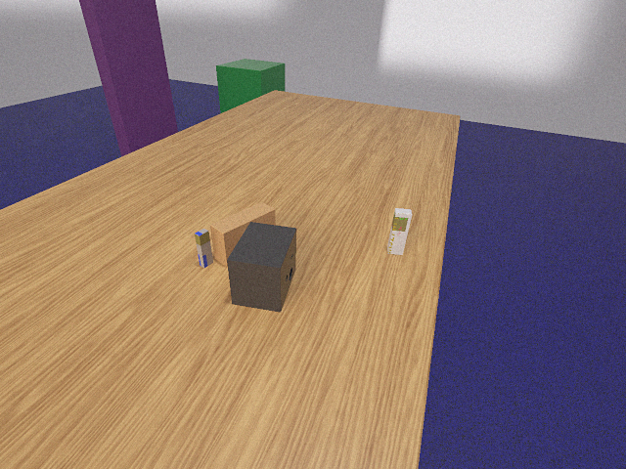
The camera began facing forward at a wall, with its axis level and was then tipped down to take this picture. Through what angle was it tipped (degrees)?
34 degrees
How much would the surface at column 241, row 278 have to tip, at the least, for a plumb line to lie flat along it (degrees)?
0 degrees
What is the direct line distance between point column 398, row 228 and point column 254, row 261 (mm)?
225 mm
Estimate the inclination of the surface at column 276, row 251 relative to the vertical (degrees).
90 degrees
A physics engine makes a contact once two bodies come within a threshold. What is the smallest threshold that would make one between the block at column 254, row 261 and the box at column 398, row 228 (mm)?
146 mm
